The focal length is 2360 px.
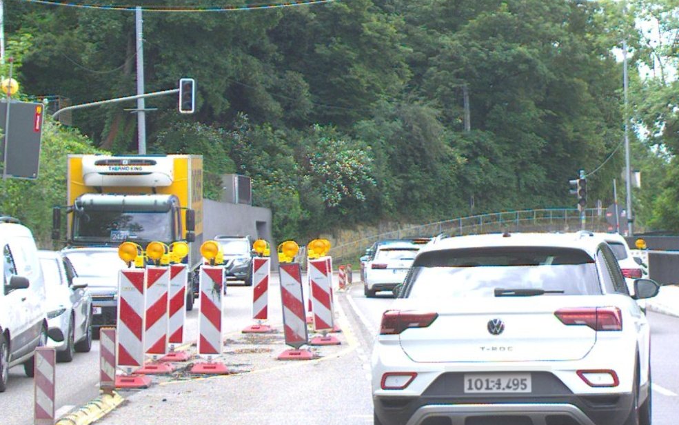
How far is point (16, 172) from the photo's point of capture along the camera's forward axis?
160 feet

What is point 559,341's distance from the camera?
1459 centimetres

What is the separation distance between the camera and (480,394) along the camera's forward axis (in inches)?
583

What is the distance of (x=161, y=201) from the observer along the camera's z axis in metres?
48.7

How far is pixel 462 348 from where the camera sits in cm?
1481

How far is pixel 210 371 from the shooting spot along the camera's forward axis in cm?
2781

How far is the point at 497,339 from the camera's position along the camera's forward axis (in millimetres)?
14767

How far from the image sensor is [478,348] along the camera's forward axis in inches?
583
